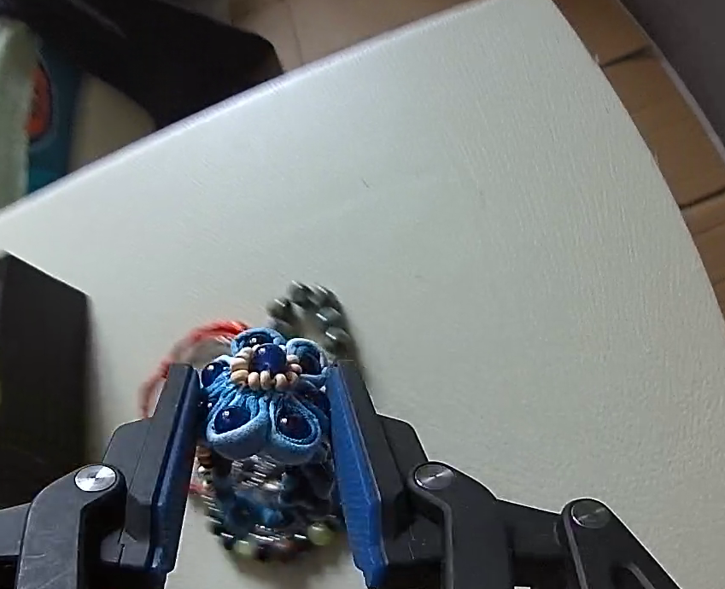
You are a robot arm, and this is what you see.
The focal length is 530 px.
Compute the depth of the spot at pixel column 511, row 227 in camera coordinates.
18.9 centimeters
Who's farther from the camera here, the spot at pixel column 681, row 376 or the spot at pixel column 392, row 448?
the spot at pixel column 681, row 376
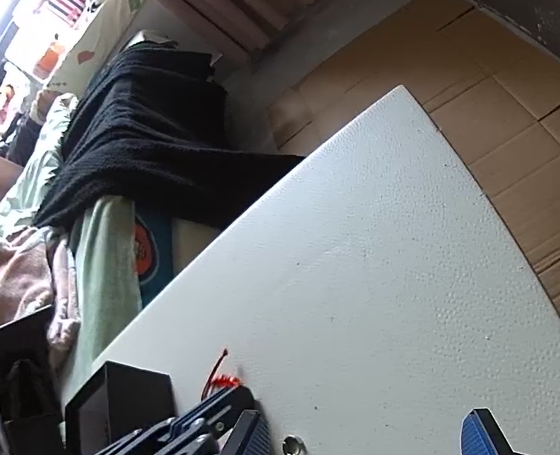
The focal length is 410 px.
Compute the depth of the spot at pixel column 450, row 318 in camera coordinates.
16.9 centimeters
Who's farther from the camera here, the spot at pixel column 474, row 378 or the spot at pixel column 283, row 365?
the spot at pixel column 283, row 365
